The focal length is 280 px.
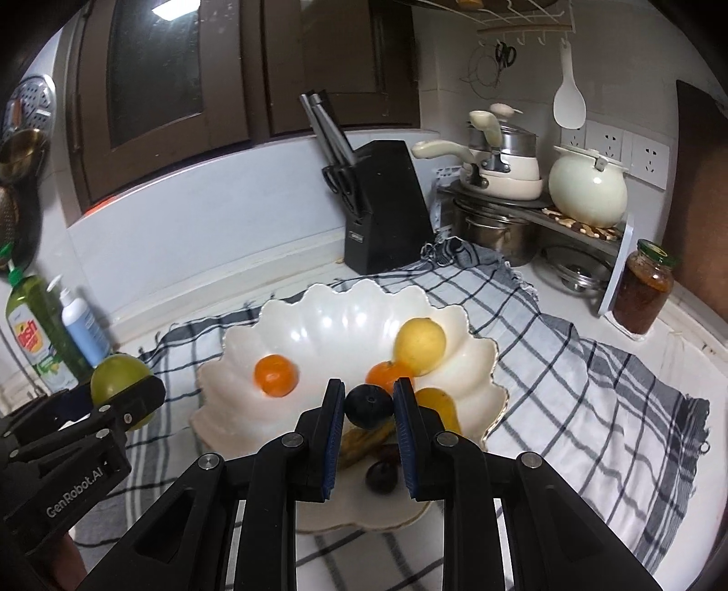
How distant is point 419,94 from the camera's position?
0.517m

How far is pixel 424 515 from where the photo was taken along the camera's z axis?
185 millimetres

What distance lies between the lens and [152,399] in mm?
117

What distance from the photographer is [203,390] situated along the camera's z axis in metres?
0.226

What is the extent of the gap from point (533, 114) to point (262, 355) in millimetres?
678

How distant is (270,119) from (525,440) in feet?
2.056

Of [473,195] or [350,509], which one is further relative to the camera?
[473,195]

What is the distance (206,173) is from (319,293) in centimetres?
28.5

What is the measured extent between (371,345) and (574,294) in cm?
39.7

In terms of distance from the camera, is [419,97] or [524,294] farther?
[419,97]

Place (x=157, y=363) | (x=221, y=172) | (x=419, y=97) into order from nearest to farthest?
(x=157, y=363) < (x=221, y=172) < (x=419, y=97)

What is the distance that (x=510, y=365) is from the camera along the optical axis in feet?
1.008

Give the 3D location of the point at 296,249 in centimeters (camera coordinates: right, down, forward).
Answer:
(-13.5, -12.0, 51.0)

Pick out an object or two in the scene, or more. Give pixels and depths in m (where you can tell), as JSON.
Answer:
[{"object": "small dark plum", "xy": [367, 405], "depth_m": 0.113}, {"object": "yellow lemon", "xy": [419, 346], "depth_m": 0.270}, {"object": "checked cloth", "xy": [568, 387], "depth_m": 0.267}, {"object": "jar", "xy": [643, 286]}, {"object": "bowl", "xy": [328, 318], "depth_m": 0.345}, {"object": "black knife block", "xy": [387, 204], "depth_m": 0.430}]

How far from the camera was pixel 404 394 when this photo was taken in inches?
4.08

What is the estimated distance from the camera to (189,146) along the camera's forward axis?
33.9 cm

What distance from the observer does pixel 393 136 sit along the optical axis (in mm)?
501

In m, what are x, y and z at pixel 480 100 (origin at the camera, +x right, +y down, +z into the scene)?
(0.256, -0.485, 0.467)
